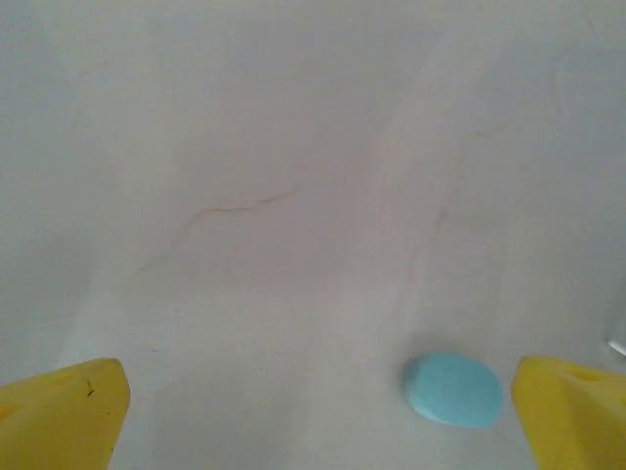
Prompt: Estimate the camera's range to pixel (124, 154). Don't use digits.
Response: twenty-seven centimetres

Prompt: How much distance separates the camera from pixel (202, 41)? Don't use digits.
Response: thirty-two centimetres

Prompt: depth of pixel (464, 216)
Don't use digits.
Response: thirty-one centimetres

Prompt: Kindly provide the distance between pixel (202, 41) and pixel (459, 156). Don't use digits.
Response: twenty-four centimetres

